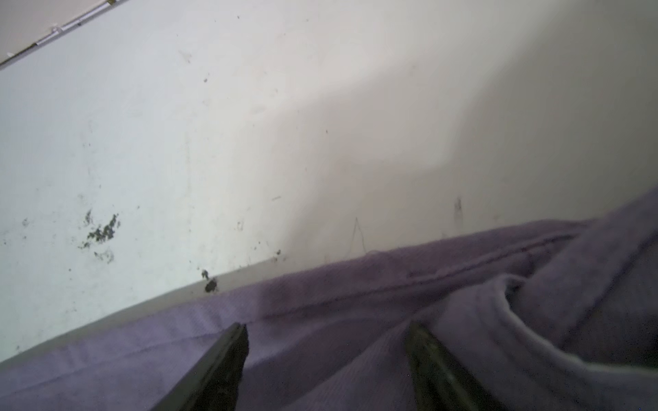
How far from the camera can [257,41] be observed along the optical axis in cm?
13.3

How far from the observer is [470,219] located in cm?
10.4

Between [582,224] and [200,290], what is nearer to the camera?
[582,224]

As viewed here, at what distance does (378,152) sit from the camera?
11.4 cm

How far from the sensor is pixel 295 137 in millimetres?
123

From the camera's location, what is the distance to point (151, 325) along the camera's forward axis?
0.120 metres

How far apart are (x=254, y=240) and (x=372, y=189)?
0.215ft

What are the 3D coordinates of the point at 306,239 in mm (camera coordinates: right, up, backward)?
(-10, -17, -116)

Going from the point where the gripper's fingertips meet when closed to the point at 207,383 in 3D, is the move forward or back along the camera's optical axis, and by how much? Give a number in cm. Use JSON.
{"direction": "back", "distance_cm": 2.9}

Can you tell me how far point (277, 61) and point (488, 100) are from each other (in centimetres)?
10.9

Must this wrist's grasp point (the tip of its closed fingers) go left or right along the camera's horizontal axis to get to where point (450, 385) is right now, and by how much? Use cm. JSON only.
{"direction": "right", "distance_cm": 3.4}

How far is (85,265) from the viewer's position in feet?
0.457

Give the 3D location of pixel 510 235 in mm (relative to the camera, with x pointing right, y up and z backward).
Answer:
(77, -13, -97)

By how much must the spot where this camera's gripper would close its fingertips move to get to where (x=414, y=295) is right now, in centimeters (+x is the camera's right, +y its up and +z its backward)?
(3.7, 1.3, -0.5)

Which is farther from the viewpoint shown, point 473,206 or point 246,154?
point 246,154

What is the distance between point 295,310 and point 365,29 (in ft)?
0.453

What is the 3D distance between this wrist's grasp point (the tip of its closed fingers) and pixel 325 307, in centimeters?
1.4

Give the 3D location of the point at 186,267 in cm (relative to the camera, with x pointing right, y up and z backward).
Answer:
(-7.7, -3.3, -12.7)

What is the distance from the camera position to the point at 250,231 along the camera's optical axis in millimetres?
122

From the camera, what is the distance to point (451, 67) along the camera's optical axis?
0.112 metres

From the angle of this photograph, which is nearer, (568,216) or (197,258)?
(568,216)

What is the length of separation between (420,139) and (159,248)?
0.152 metres

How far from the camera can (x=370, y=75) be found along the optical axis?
11.9 cm

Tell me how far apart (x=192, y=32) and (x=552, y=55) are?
7.60 inches

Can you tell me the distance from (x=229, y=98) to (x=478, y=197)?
13.9cm
